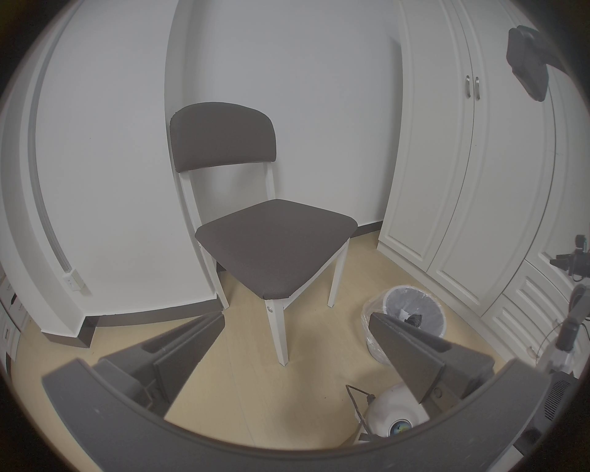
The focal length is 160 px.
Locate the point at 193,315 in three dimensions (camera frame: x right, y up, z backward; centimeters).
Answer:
(-46.9, -36.3, -61.2)

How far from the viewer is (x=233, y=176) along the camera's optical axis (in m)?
0.684

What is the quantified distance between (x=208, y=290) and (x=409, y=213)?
1094 millimetres

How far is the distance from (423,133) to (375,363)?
1.057 m

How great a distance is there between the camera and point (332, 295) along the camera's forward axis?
657mm

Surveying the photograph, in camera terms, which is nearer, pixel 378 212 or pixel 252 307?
pixel 252 307

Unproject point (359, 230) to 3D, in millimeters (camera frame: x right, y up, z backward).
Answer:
(520, 47, -1233)

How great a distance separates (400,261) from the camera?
3.006 feet

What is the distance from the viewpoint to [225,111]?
1.266 ft

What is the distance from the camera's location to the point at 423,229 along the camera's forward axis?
2.347ft

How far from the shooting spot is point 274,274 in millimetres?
275

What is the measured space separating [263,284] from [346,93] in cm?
102.5

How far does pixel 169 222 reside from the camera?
41.6cm

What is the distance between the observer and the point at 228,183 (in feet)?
2.260

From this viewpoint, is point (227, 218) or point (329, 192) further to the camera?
point (329, 192)

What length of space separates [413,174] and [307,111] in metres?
0.645

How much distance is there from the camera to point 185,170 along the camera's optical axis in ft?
1.207

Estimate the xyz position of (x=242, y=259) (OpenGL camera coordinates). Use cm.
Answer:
(-10.5, -4.6, -30.5)

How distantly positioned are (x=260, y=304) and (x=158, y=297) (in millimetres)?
458

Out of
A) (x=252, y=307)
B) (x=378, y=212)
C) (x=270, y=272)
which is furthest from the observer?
(x=378, y=212)

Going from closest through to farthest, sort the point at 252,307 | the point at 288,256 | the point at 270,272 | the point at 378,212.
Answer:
the point at 270,272 → the point at 288,256 → the point at 252,307 → the point at 378,212

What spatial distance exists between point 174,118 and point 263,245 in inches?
16.63

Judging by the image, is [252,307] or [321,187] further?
[321,187]
